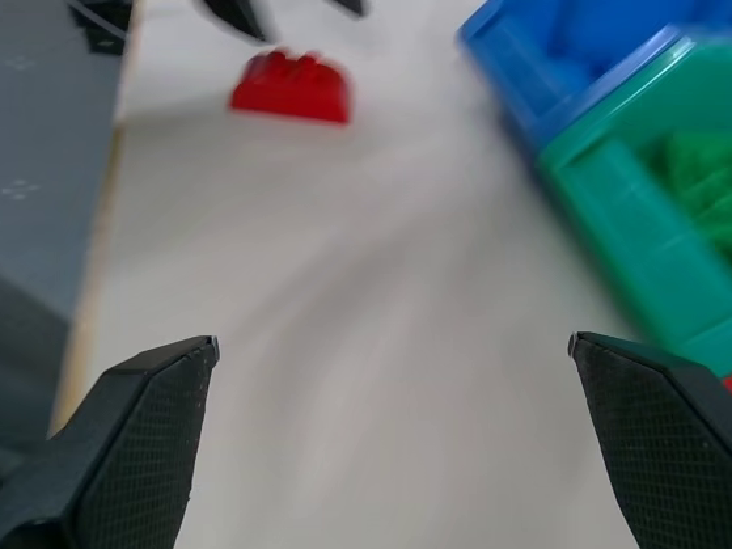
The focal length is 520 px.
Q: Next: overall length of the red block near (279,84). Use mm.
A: Approximately 53 millimetres
